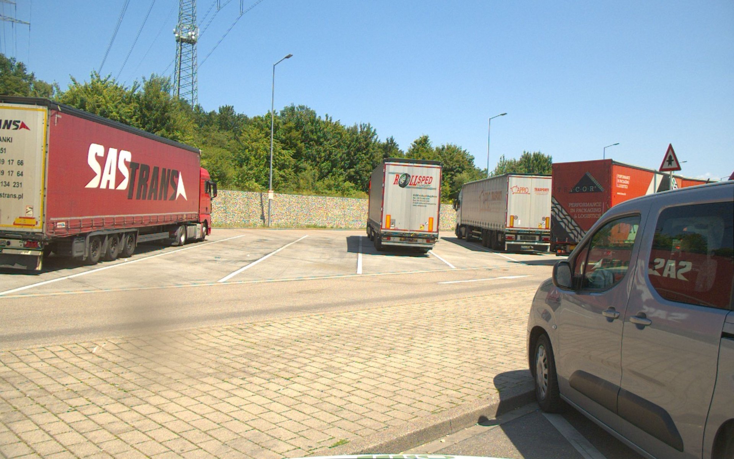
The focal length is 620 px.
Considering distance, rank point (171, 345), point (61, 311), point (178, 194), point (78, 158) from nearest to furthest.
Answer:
point (171, 345)
point (61, 311)
point (78, 158)
point (178, 194)

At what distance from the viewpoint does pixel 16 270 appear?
15.7 metres

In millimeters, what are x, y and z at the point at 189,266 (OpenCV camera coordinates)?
(-5504, 1174, 18523)

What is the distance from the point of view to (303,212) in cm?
5126

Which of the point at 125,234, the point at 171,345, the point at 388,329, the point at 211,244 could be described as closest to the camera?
the point at 171,345

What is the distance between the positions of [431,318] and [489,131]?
6222cm

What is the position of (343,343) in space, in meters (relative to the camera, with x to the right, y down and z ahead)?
(-0.35, 1.30, 7.16)

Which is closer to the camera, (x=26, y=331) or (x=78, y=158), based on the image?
(x=26, y=331)

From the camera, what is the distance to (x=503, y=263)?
2544 centimetres

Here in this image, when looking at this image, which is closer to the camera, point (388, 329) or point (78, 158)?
point (388, 329)

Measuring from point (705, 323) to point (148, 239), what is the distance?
2131 centimetres

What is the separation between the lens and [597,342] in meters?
4.20

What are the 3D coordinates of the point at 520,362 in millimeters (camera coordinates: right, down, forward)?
(1570, 1383, 6569)

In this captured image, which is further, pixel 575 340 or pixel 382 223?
pixel 382 223

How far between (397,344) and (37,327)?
4.91 meters

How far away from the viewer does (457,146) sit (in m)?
74.9

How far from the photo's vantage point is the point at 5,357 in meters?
5.91

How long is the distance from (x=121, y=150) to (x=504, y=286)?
477 inches

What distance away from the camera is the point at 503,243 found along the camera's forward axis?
112 ft

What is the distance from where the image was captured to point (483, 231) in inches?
1493

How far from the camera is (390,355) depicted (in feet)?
21.9

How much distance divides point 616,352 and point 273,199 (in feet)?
152

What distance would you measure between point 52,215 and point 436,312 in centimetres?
1035
